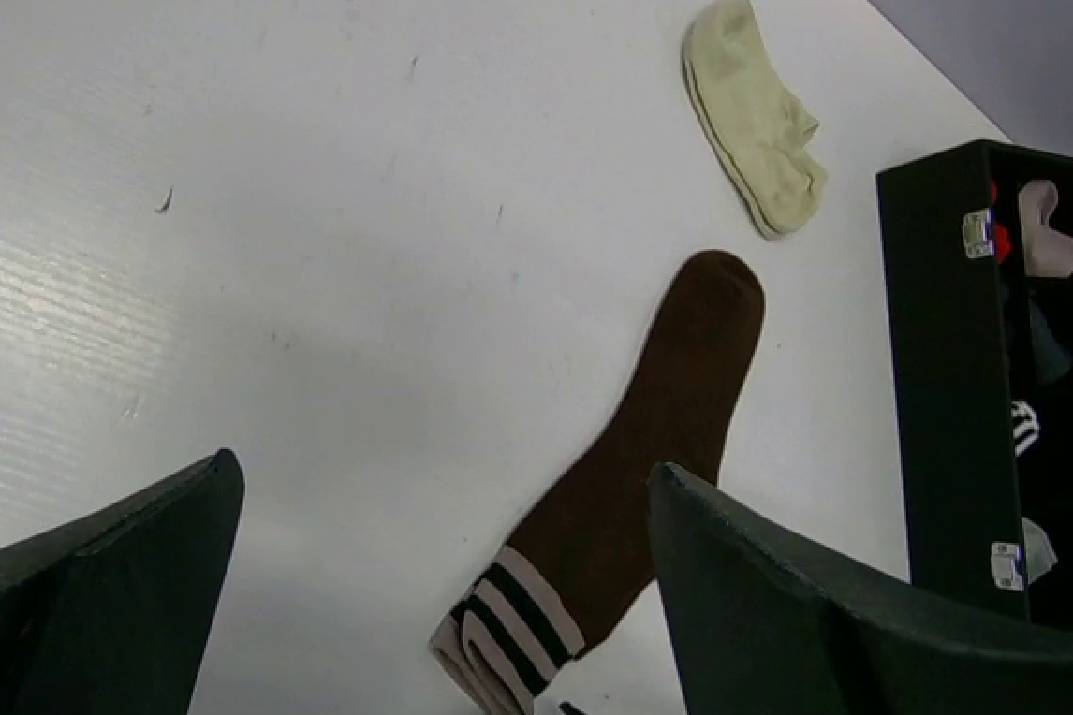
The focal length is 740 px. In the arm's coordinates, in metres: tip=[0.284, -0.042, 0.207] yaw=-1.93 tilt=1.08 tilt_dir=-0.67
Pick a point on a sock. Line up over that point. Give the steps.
Sock: pixel (572, 569)
Where the gripper would land: (237, 470)
Offset right in the image ≈ 0.175 m
Offset up in the image ≈ -0.052 m
Image right, in the arm's axes = (cos(yaw), sin(yaw)) = (cos(-1.93), sin(-1.93)) = (-0.352, -0.936)
Image up, in the arm's axes = (-sin(yaw), cos(yaw)) = (0.936, -0.352)
Move = offset right × image right + offset up × image up = 0.175 × (-0.352, -0.936) + (-0.052) × (0.936, -0.352) = (-0.110, -0.145) m
Goal = tip + move = (0.284, -0.042) + (-0.110, -0.145) = (0.174, -0.187) m
Distance to move = √((-0.110)² + (-0.145)²) = 0.182 m
Lined up to begin with (within 0.02 m)? 0.182 ≥ 0.02, so no
